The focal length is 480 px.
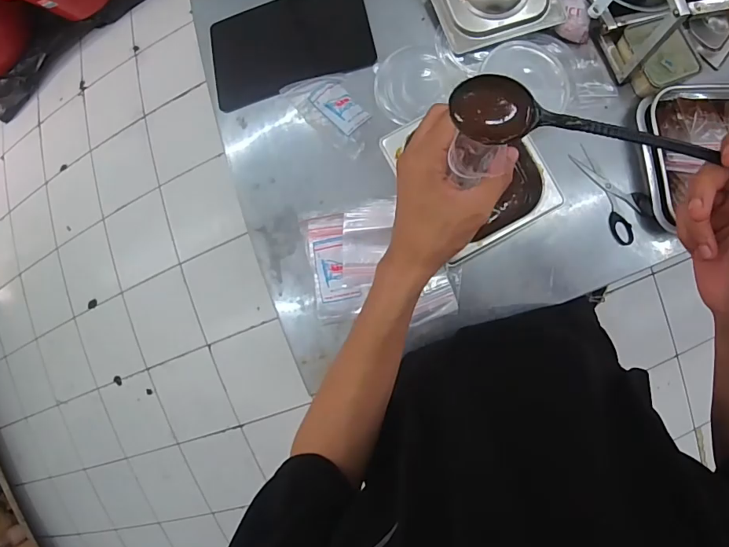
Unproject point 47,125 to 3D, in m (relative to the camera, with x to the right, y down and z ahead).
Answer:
(-1.514, -0.669, 1.821)

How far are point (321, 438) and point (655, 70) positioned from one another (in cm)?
61.4

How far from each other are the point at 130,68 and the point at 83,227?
673 millimetres

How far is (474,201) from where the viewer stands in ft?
1.18

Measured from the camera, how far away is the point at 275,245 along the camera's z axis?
2.279ft

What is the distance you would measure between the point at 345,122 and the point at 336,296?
231mm

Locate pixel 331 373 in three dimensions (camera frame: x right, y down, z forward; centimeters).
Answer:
(-3.0, 8.9, 42.5)

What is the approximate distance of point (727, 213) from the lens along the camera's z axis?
9.56 inches

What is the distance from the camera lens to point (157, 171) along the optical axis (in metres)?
1.70

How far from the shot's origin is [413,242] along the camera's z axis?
0.37 meters

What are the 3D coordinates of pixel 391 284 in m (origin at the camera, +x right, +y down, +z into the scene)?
(0.022, 0.009, 0.388)

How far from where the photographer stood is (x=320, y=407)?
16.82 inches

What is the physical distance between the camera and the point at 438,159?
35.5 centimetres

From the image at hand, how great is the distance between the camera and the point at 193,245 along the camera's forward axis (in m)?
1.66

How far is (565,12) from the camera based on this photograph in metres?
0.58
